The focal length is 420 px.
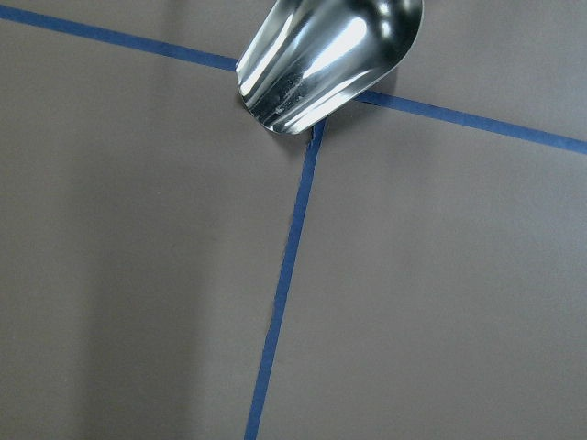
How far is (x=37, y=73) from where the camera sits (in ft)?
1.073

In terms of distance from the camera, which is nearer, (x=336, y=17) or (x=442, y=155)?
(x=336, y=17)

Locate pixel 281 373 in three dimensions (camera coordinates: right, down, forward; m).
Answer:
(-0.011, 0.129, 0.353)

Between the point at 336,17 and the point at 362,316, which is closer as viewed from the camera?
the point at 336,17

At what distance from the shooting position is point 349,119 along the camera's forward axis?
13.51 inches

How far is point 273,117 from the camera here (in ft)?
1.074

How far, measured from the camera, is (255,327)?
0.350 metres

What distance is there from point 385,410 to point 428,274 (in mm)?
121

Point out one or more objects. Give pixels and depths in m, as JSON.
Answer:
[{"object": "metal scoop", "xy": [321, 60], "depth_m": 0.313}]

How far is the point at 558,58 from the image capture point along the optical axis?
1.148ft

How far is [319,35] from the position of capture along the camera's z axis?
1.016ft

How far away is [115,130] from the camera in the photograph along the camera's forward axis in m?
0.333

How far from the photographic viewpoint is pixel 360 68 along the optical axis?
1.020 feet

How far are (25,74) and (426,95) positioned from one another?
0.317 meters

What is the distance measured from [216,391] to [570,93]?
1.265 feet

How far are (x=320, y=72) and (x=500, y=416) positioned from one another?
32.6 cm

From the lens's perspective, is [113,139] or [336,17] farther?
[113,139]

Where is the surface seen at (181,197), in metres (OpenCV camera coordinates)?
(-0.091, -0.017, 0.340)
